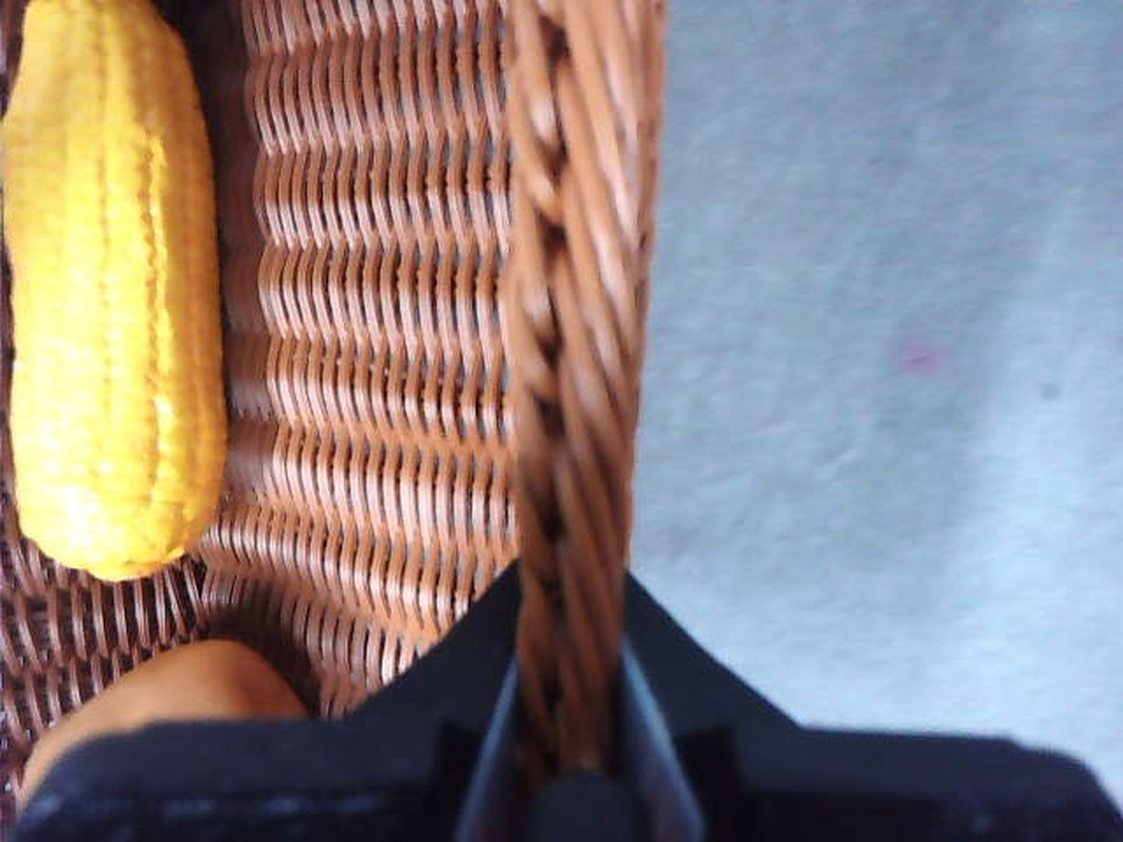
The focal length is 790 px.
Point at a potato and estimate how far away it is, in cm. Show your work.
Position in the image: (157, 700)
Opposite edges: (34, 748), (276, 670)
Size in the image = sqrt((276 - 34)^2 + (748 - 670)^2) = 254 px
Real size: about 6.6 cm
Depth = focal length * real size / size in the image = 790 * 6.6 / 254 = 20.5 cm
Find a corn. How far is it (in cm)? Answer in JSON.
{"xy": [109, 290], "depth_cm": 18.9}
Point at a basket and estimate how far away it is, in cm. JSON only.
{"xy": [571, 316], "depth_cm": 9.0}
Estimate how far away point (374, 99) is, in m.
0.18
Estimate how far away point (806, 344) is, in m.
0.26
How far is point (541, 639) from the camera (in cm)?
9.5
